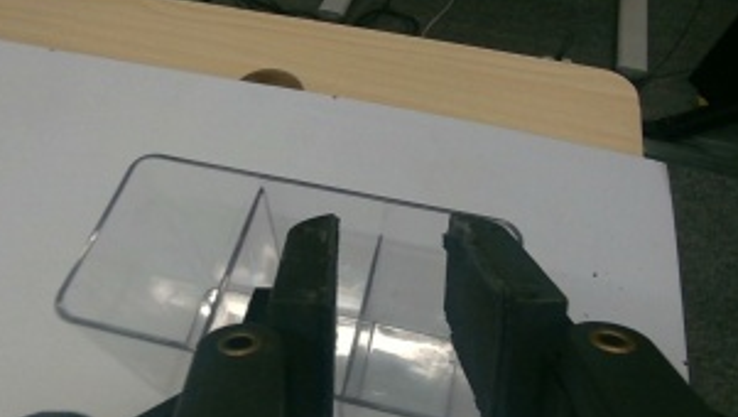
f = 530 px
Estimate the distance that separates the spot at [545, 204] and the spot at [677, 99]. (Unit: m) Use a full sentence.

Measured in 3D, the distance from the spot at [545, 204] to the spot at [677, 99] is 1.213 m.

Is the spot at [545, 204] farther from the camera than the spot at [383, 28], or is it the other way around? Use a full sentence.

Out of the spot at [545, 204] and the spot at [383, 28], the one further from the camera is the spot at [383, 28].

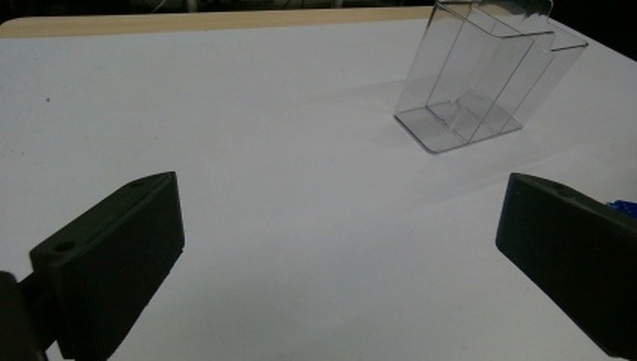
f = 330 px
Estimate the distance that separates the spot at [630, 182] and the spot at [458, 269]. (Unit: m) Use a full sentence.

Measured in 3D, the distance from the spot at [630, 182] to the spot at [458, 269] is 0.215 m.

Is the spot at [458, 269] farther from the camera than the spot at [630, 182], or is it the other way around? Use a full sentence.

Out of the spot at [458, 269] and the spot at [630, 182], the one further from the camera is the spot at [630, 182].

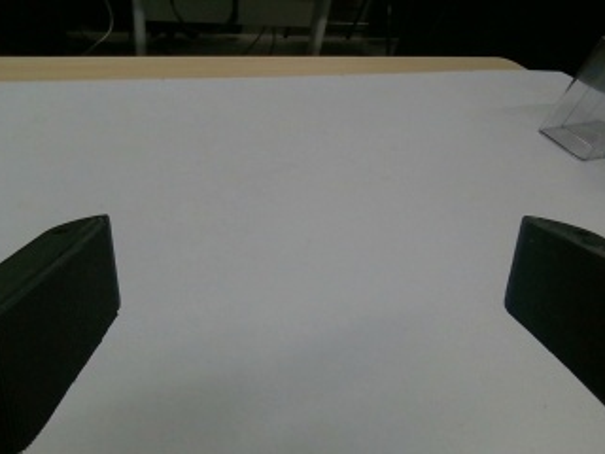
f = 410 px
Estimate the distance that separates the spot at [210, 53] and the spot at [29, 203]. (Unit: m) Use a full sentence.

Measured in 3D, the distance from the spot at [210, 53] to the spot at [29, 203] is 1.913 m.

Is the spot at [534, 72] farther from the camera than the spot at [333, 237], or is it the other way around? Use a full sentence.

Out of the spot at [534, 72] and the spot at [333, 237], the one further from the camera is the spot at [534, 72].

